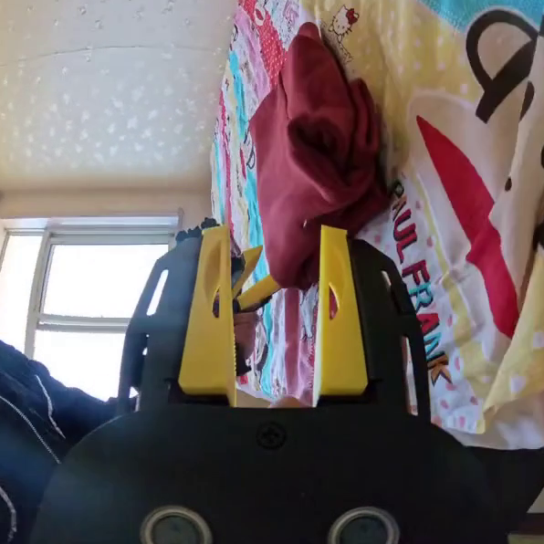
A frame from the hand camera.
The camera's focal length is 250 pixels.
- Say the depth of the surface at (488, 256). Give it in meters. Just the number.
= 0.11
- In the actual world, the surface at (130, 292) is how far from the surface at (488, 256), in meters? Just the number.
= 2.39
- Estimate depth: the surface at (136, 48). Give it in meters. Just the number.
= 0.97
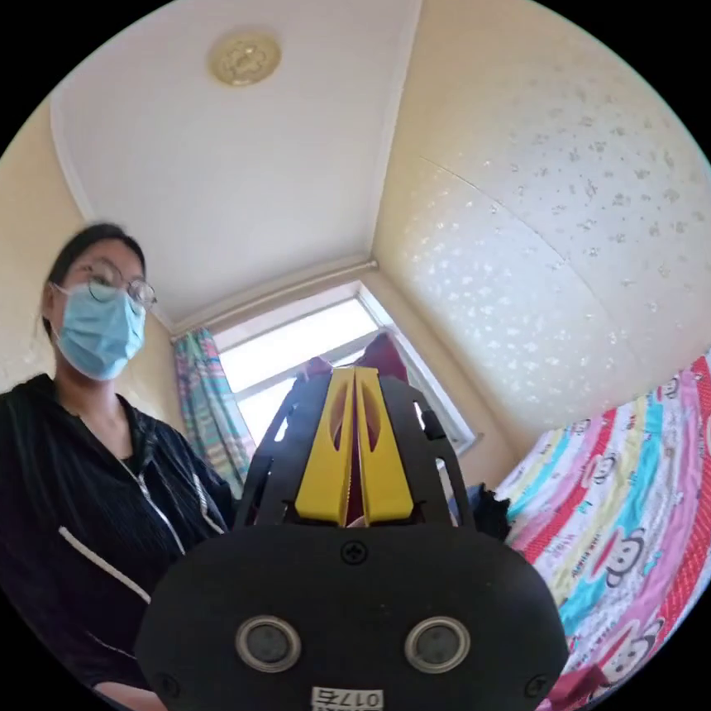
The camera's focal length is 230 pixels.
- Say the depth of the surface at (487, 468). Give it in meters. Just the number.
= 1.65
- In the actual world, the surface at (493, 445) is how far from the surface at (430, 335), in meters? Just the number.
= 1.23
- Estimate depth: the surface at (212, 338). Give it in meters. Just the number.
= 2.11
